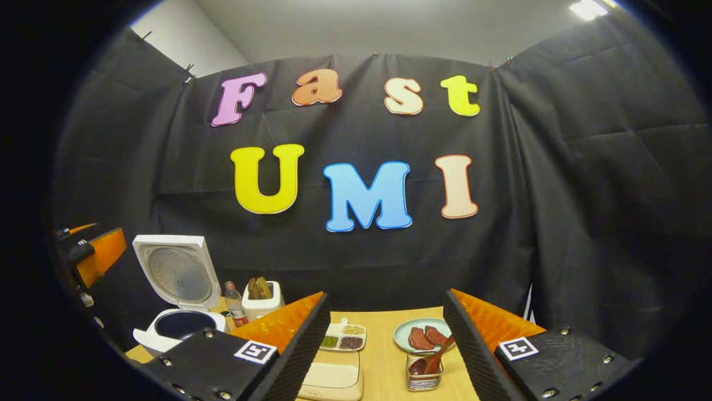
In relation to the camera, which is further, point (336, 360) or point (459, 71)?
point (459, 71)

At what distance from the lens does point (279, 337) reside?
0.087 m

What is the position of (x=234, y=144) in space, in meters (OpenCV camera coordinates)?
(-0.541, -0.271, 0.866)

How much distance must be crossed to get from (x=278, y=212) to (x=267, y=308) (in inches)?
17.36

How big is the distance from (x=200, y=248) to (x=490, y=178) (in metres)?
1.080

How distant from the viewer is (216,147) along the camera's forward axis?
86.0 centimetres

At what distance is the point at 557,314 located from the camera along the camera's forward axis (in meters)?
0.491

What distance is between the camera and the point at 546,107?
0.659 m

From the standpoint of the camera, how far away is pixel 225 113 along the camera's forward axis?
2.860ft

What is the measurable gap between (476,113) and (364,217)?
0.782m

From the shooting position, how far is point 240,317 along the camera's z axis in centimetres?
53.1

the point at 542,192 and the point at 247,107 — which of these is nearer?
the point at 542,192

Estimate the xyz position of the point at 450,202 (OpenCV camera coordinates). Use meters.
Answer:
(0.381, 0.011, 0.865)

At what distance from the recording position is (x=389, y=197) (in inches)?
34.92

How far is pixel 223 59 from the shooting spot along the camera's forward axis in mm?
1824

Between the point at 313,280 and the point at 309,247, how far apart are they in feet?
0.507

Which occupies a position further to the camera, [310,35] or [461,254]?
[310,35]
